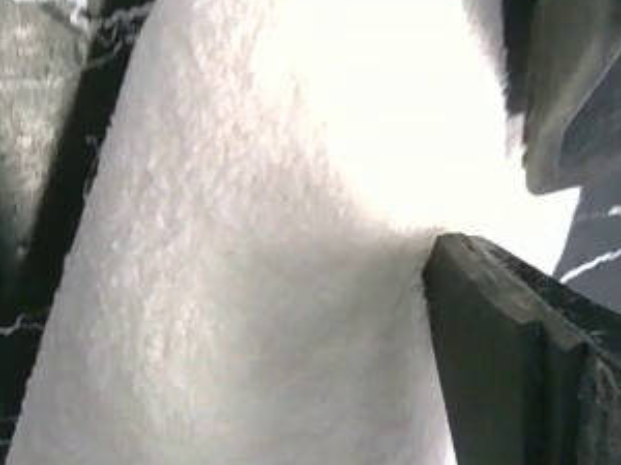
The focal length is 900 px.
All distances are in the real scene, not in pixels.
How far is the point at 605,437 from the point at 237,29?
85mm

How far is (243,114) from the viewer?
14.5 centimetres

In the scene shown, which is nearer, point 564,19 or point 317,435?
point 564,19

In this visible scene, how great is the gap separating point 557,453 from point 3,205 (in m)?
0.11

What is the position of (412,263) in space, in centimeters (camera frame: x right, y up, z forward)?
(1.7, -0.5, 15.9)

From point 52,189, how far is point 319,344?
5.8 centimetres

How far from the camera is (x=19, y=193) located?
0.537 feet

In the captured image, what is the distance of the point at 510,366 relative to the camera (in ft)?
0.37

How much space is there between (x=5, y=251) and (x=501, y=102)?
0.314ft

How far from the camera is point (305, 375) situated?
6.11 inches

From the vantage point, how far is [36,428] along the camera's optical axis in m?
0.16

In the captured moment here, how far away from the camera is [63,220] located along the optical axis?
0.17 metres

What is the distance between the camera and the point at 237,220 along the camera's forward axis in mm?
147

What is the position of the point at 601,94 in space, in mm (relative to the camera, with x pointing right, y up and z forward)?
(47, 23, 151)

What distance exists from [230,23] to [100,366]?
0.06 meters

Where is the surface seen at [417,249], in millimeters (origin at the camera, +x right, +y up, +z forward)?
(18, -3, 159)

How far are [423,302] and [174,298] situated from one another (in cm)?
4.4

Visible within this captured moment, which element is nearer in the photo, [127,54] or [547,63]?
[547,63]

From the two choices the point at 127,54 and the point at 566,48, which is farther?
the point at 127,54

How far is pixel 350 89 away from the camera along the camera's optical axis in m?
0.15

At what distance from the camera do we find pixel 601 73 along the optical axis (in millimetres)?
134
